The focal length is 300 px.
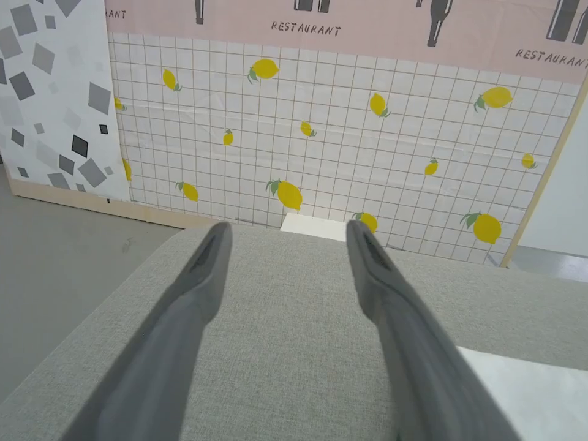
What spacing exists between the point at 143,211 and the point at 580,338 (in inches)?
45.80

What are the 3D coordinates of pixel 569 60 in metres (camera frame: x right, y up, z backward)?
(0.649, 0.375, -0.697)

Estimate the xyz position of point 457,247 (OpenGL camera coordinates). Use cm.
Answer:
(50.1, -8.2, -95.0)

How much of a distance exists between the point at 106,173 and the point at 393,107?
973mm

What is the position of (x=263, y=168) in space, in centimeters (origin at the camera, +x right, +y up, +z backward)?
(-9.6, 16.5, -93.2)

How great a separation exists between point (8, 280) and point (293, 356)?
101.2cm

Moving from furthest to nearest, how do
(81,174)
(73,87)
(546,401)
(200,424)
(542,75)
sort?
1. (81,174)
2. (73,87)
3. (542,75)
4. (546,401)
5. (200,424)

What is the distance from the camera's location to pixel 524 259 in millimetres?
1121

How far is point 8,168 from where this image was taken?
109.8cm

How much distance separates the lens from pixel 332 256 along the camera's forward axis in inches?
16.15

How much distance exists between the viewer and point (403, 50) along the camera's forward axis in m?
0.738

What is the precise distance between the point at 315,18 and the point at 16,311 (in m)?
1.078

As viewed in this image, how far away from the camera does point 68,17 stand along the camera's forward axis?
0.796 meters

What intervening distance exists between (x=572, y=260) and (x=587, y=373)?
1107mm

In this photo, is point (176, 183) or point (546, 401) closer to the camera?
point (546, 401)

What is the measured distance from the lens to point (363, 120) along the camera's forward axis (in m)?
0.826

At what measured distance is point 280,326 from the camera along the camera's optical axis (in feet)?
0.955

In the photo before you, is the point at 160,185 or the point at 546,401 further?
the point at 160,185

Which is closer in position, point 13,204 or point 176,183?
point 176,183

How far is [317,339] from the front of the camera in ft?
0.918

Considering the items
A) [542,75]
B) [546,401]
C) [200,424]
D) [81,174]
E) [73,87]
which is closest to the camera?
[200,424]

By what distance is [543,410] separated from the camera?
23.4cm

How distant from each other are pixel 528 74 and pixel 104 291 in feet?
4.027
